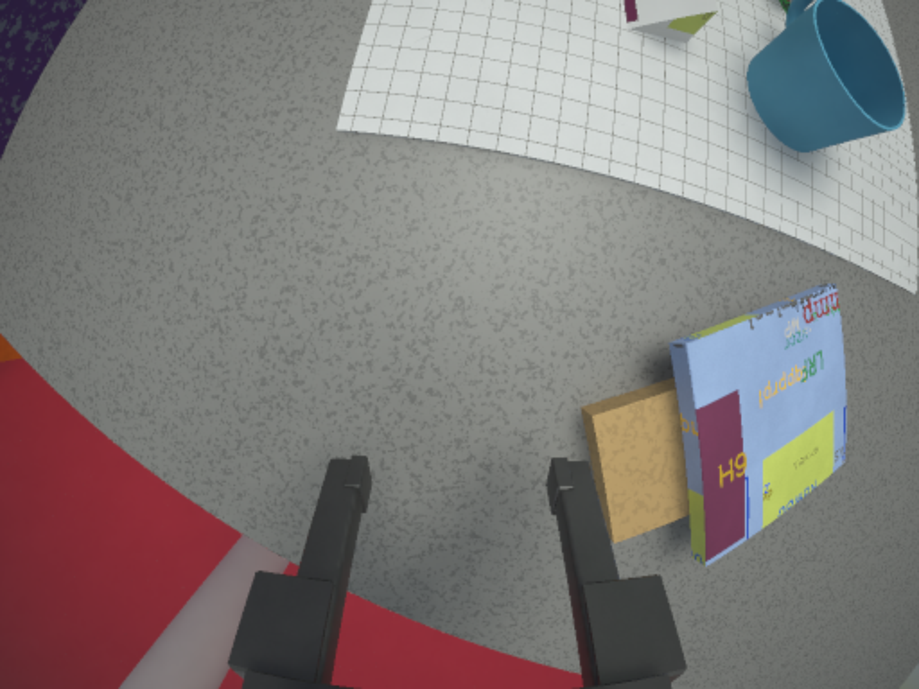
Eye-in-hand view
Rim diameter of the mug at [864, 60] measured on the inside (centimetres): 7
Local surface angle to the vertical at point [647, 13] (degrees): 45
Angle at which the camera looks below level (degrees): 84
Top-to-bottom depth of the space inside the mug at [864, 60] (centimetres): 7
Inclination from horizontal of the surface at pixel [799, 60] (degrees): 86
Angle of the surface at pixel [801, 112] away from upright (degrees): 4
